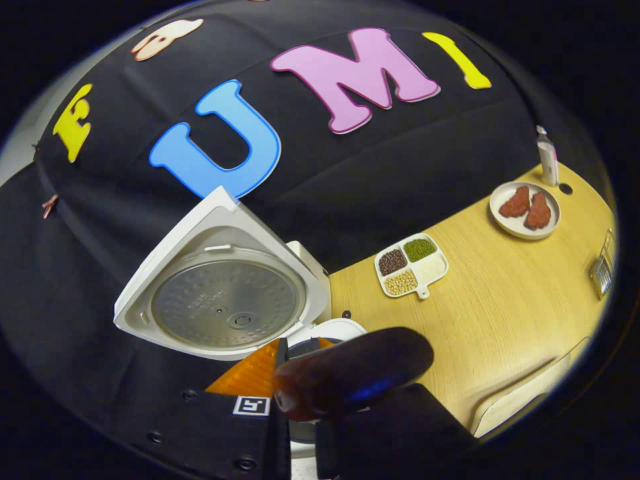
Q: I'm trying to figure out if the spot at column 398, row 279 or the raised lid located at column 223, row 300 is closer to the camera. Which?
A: the raised lid located at column 223, row 300
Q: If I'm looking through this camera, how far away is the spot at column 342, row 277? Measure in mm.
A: approx. 576 millimetres
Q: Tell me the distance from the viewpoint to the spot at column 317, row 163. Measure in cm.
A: approx. 48.4 centimetres
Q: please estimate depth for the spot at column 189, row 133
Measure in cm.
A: approx. 39.2 centimetres
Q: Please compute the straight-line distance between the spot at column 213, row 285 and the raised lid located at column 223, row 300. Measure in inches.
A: approx. 1.2 inches
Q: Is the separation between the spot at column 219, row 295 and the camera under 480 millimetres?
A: yes
